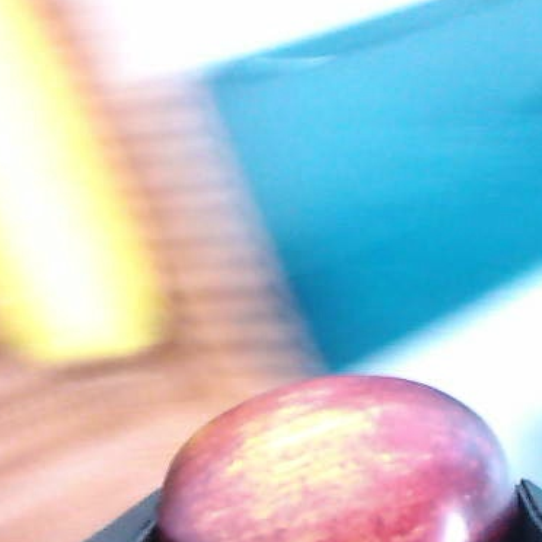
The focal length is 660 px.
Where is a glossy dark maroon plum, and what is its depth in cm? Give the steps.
Position in the image: (338, 512)
Opposite edges: (159, 534), (513, 534)
Size in pixels = 513 - 159 = 354 px
Actual size ≈ 5.6 cm
Distance = focal length · actual size / size in pixels = 660 · 5.6 / 354 = 10.4 cm
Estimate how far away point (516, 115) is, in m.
0.35
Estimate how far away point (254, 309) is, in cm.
29.6
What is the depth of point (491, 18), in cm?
35.5
